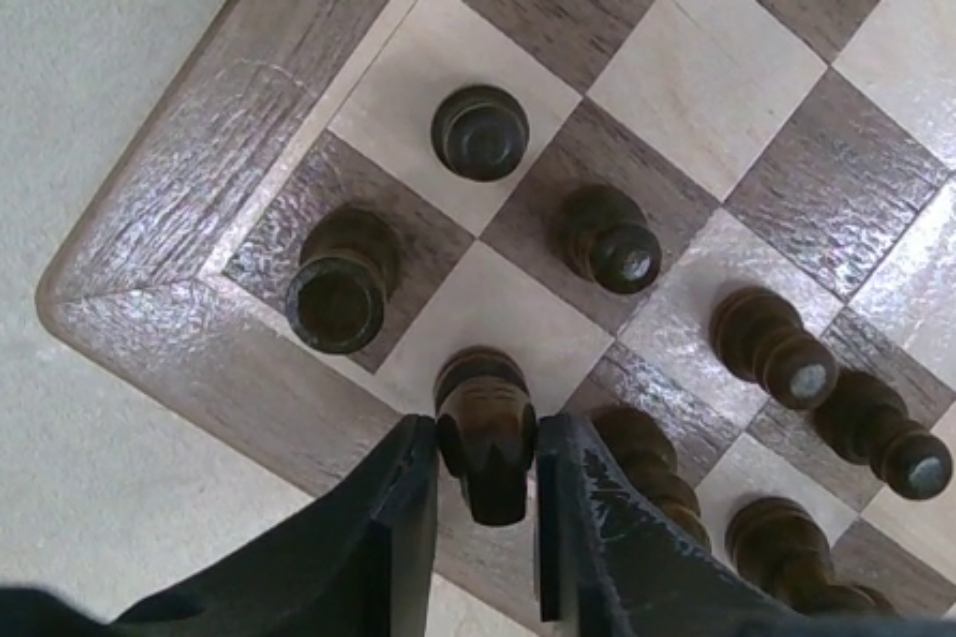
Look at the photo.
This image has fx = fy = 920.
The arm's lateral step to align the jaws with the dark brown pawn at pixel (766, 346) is 4.2 cm right.
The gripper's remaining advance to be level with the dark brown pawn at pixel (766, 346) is 0.8 cm.
